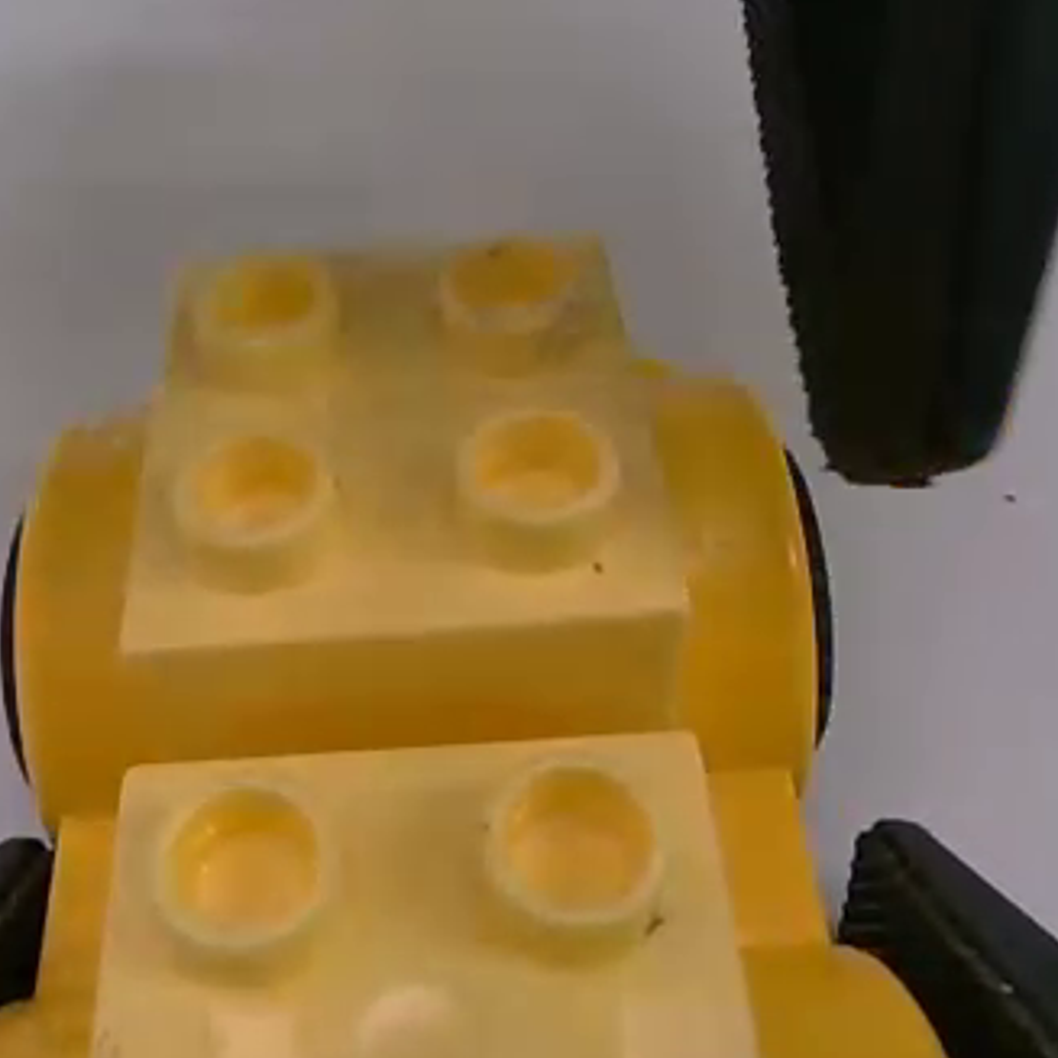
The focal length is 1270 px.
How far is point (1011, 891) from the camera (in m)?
0.103
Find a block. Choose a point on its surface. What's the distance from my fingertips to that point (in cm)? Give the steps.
Where the fingertips would meet: pixel (458, 907), depth ≈ 9.5 cm
Block: pixel (412, 978), depth ≈ 6.2 cm
Ahead = object depth − fingertip depth = 6.2 − 9.5 = -3.3 cm
Right of the fingertips ≈ -0.2 cm
Down from the fingertips ≈ -0.8 cm
Straight-line distance = √(ahead² + right² + down²) = √((-3.3)² + (-0.2)² + (-0.8)²) = 3.4 cm
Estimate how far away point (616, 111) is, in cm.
16.9
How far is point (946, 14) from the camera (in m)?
0.064
